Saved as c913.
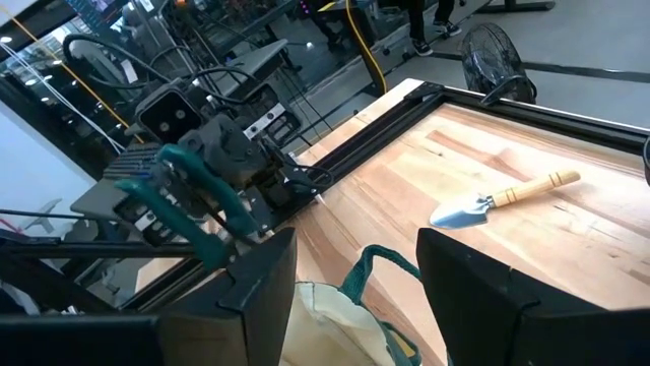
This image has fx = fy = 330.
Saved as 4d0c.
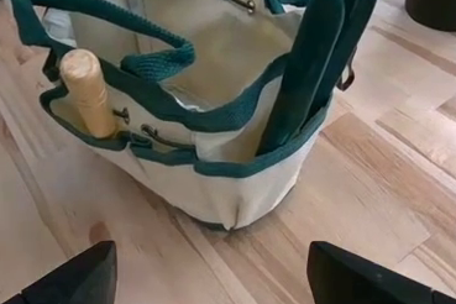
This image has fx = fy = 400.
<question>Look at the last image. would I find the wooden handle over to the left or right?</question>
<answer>left</answer>
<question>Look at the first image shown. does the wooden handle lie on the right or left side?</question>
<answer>right</answer>
